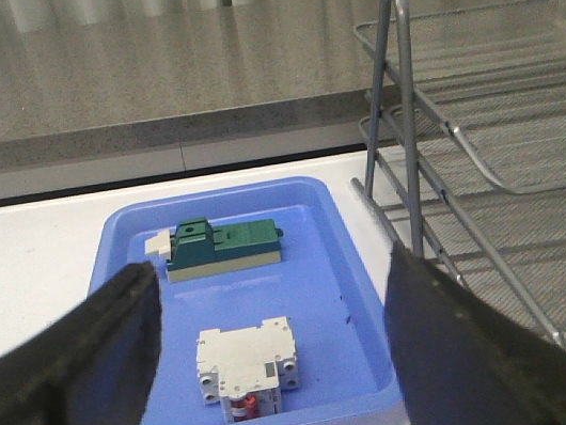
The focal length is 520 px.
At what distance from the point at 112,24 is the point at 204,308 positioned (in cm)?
86.6

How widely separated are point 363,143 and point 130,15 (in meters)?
0.722

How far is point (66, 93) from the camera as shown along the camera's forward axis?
31.20 inches

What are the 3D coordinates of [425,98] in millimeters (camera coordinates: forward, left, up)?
(411, -112, 90)

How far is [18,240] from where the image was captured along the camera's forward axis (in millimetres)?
644

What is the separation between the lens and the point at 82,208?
2.269 ft

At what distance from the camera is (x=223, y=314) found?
506 millimetres

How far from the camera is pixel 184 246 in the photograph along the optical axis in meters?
0.528

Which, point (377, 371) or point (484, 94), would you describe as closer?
point (377, 371)

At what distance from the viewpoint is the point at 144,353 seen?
0.341 ft

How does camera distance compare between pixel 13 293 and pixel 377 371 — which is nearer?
pixel 377 371

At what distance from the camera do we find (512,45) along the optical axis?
0.605 meters

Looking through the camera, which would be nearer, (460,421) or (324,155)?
(460,421)

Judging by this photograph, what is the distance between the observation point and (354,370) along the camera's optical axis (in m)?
0.442

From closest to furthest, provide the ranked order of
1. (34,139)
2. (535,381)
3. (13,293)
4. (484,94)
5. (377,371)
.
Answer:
(535,381) < (377,371) < (484,94) < (13,293) < (34,139)

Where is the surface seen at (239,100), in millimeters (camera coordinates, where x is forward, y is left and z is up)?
(703, 59, 152)

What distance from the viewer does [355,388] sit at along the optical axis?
0.428 metres

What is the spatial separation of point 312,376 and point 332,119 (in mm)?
384

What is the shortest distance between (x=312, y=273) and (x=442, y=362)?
44.8cm

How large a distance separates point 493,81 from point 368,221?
0.200 metres

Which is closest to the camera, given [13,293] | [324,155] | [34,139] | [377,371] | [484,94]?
[377,371]

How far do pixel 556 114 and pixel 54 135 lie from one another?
1.878ft

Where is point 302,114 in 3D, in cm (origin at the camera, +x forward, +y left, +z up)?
(70.6, -2.7, 13.3)
